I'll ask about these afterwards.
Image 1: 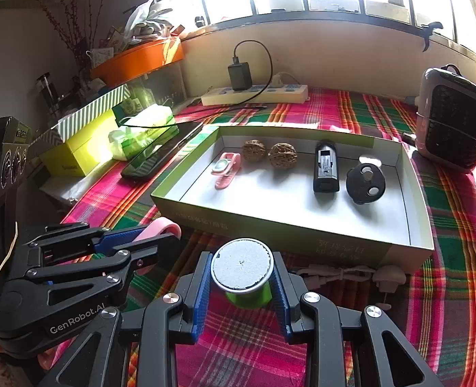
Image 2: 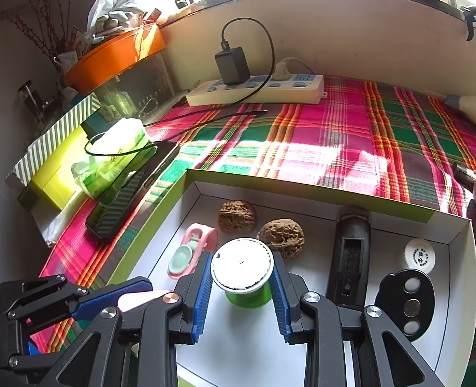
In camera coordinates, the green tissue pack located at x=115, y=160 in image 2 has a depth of 26.9 cm.
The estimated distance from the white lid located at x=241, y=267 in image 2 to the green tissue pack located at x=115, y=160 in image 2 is 26.2 cm.
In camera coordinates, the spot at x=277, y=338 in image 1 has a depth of 11.0 cm.
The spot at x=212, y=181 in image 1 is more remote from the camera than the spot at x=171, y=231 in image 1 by 9.1 cm.
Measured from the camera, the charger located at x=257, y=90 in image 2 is 30.0 cm away.
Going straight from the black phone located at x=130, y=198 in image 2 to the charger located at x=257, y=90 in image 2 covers 24.1 cm.
